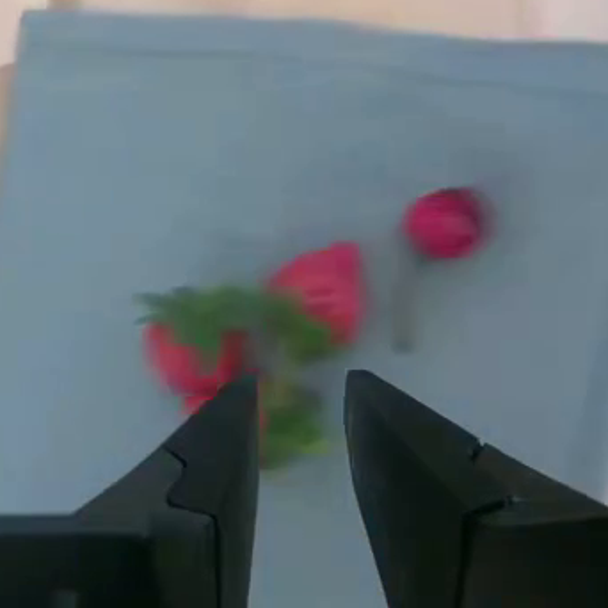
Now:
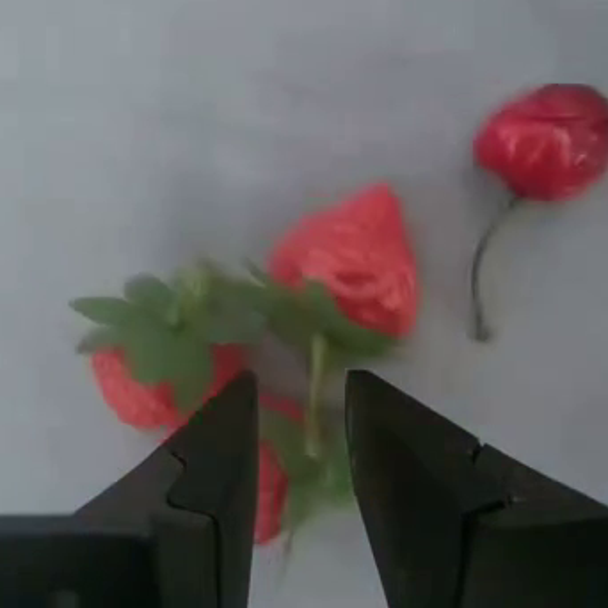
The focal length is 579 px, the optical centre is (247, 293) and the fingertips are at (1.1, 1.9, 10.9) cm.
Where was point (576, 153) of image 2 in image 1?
[461, 233]
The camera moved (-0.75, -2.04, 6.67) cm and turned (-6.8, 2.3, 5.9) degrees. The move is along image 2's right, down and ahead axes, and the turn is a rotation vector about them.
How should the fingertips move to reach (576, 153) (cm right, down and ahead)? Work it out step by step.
Match in image 1: (461, 233)
Lens distortion: small
Corrected for the turn = (461, 233) rotated by (6.8, -2.3, -5.9) degrees = (428, 143)
Shift in x = 428 - 576 = -148 px
Pixels from centre = 428 - 247 = 181 px
Depth = (focal length * move right - pixels from centre * move ahead) / shift = (579 * (-0.75) - 181 * 6.67) / (-148) = (-434.25 - 1207.27) / (-148) = -1641.52 / (-148) = 11.1 cm
Right of the camera = (x - centre x) * depth / focal length = (576 - 247) * 11.1 / 579 = 6.3 cm
Down from the camera = (y - centre y) * depth / focal length = (153 - 293) * 11.1 / 579 = -2.7 cm
From the fingertips = (right, down, depth) - fingertips = (6.3, -2.7, 11.1) - (1.1, 1.9, 10.9) = (5.2, -4.6, 0.2) cm
If I closed now, would that point be between the fingertips? no
